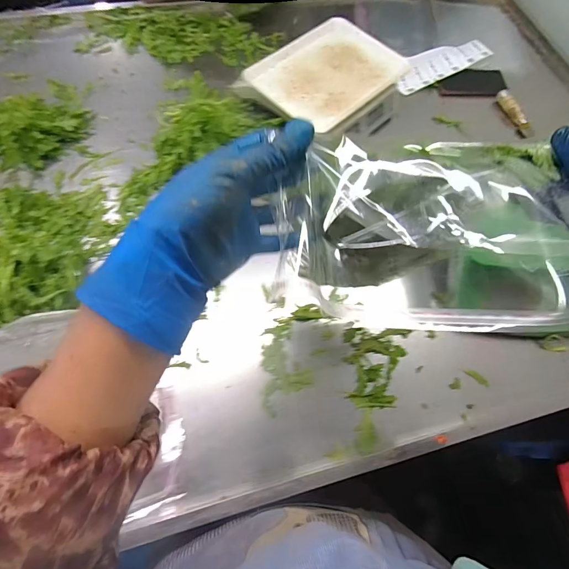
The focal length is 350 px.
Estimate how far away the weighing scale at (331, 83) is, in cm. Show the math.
Endpoints: (232, 88), (408, 63)
Physical span ~ 35.9 cm
Span in pixels = sqrt((408 - 232)**2 + (88 - 63)**2) = 178 px
Depth = focal length * physical span / span in pixels = 350 * 35.9 / 178 = 70.6 cm
